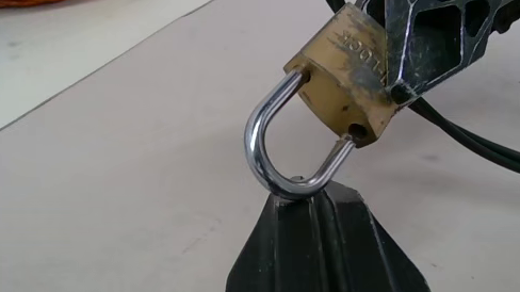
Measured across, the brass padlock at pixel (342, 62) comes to 2 centimetres.
